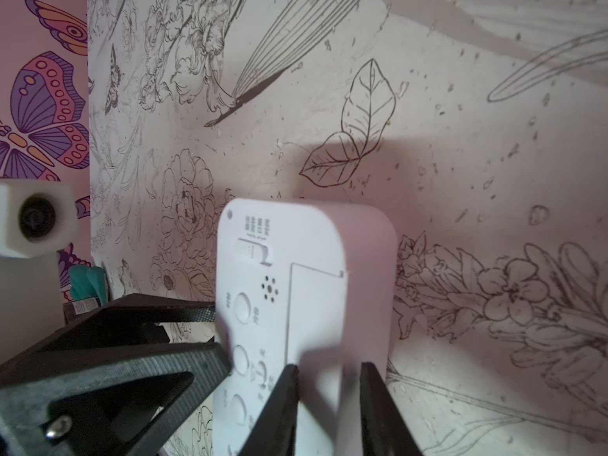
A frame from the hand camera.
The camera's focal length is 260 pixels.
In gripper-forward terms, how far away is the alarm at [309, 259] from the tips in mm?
Roughly 17 mm ahead of the tips.
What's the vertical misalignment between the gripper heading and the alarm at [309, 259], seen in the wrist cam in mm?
Shift 37 mm up to line up.
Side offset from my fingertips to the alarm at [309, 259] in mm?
7 mm left, approximately.
